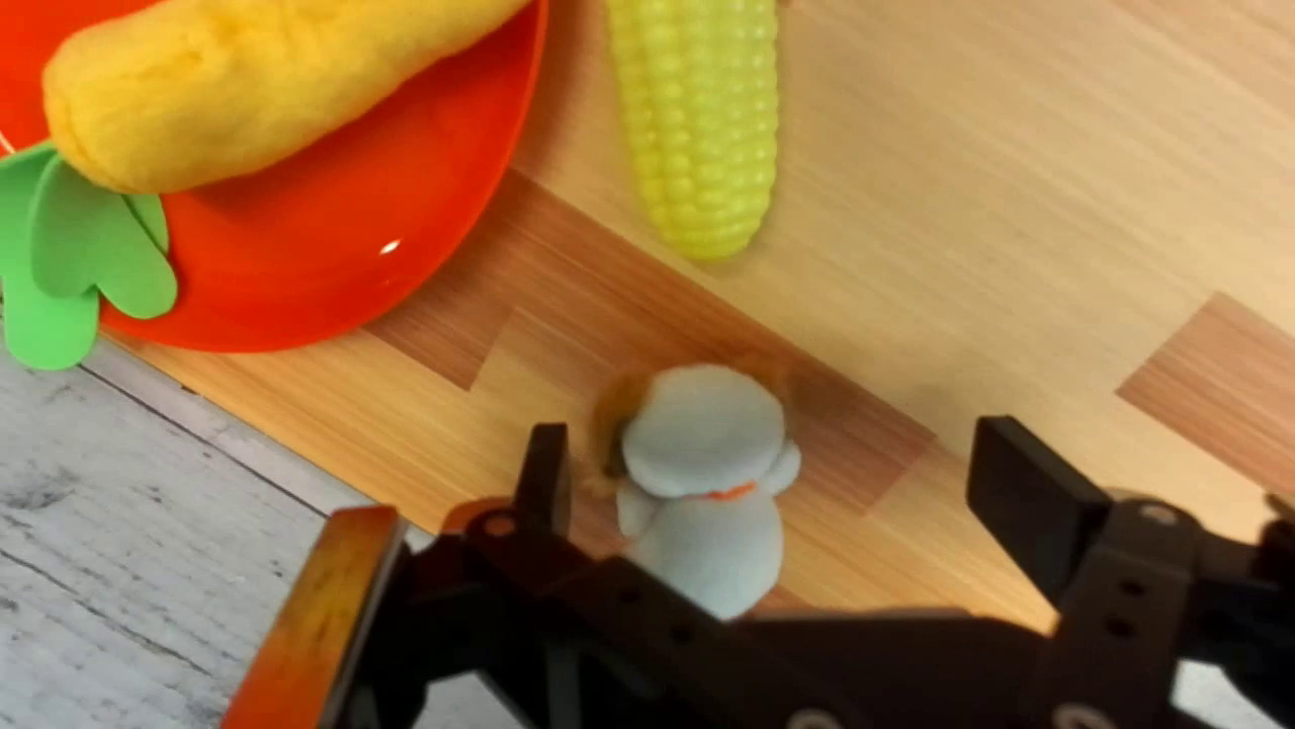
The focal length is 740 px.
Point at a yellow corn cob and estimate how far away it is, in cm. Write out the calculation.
Pixel: (690, 44)
Endpoints: (626, 129), (776, 127)
Apparent size = sqrt((776 - 626)^2 + (129 - 127)^2) = 150 px
True size ≈ 3.2 cm
Depth = focal length * true size / apparent size = 740 * 3.2 / 150 = 15.8 cm
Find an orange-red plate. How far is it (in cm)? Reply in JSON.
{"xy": [312, 239], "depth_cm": 19.4}
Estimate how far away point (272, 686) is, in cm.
8.2
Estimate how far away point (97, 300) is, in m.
0.19
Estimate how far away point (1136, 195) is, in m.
0.15
